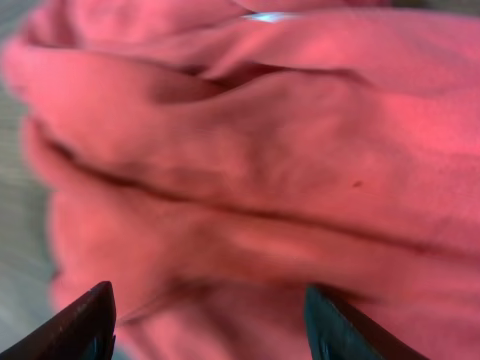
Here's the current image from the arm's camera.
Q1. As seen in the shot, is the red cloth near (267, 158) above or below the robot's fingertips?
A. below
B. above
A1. B

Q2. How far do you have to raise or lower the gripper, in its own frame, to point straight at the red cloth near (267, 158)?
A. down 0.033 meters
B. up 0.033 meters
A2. B

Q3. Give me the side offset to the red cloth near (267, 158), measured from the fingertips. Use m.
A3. Right 0.017 meters

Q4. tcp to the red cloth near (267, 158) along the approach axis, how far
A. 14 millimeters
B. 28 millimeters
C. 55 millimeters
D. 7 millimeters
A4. B

